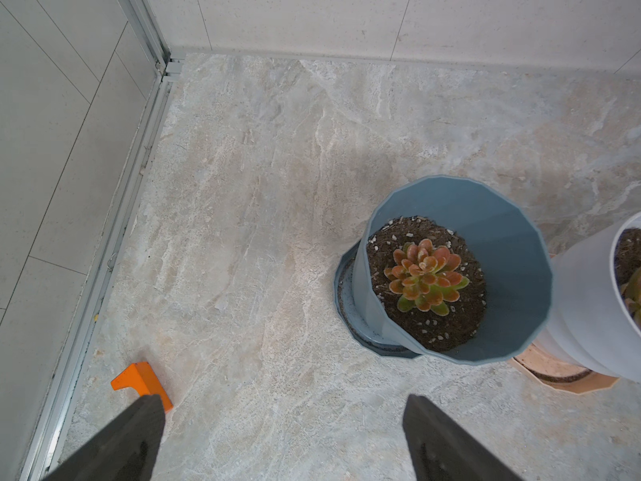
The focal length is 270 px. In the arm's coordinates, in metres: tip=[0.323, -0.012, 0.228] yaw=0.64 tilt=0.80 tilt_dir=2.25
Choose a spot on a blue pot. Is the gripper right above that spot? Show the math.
Blue pot: pixel (513, 270)
Where the gripper would land: (292, 367)
Gap right in the picture ≈ 0.190 m
Gap up in the picture ≈ 0.076 m
Picture right, in the arm's axes = (cos(yaw), sin(yaw)) = (cos(0.64), sin(0.64)) = (0.802, 0.597)
Picture up, in the arm's axes = (-sin(yaw), cos(yaw)) = (-0.597, 0.802)
Move = gap right × picture right + gap up × picture up = 0.190 × (0.802, 0.597) + 0.076 × (-0.597, 0.802) = (0.107, 0.174) m
Goal = tip + move = (0.323, -0.012) + (0.107, 0.174) = (0.430, 0.162) m
Length of the move = √(0.107² + 0.174²) = 0.204 m
Lined up (within 0.02 m)? 0.204 ≥ 0.02, so no
